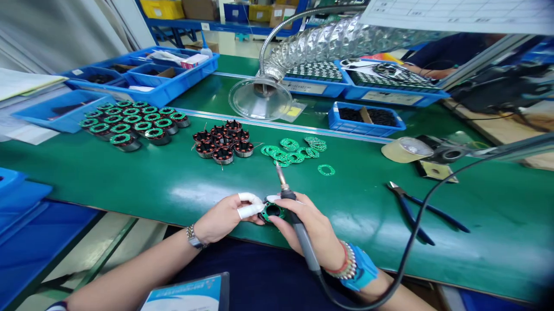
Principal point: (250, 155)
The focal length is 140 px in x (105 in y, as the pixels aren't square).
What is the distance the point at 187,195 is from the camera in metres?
0.29

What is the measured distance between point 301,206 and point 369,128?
46.4 cm

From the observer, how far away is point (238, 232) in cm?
25.4

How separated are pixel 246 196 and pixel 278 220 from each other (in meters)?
0.07

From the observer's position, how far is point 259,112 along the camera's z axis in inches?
17.90

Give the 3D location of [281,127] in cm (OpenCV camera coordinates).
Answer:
(10.4, -12.4, 44.9)

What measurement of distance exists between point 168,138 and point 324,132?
485 mm

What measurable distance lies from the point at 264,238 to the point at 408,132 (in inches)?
42.05

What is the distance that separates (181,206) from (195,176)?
85 millimetres

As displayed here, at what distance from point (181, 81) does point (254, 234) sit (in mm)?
676

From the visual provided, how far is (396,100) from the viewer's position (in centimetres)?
57.7

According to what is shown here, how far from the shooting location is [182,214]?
26.7 cm

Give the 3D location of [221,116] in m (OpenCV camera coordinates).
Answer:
(-0.090, -0.163, 0.431)

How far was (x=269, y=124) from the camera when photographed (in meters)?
0.45

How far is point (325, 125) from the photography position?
51.3 centimetres

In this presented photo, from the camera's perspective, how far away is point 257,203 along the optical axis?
23.5cm

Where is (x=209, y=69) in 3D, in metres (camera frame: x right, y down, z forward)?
(-0.196, -0.561, 0.668)

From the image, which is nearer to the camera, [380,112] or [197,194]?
[197,194]

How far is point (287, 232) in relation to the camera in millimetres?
191
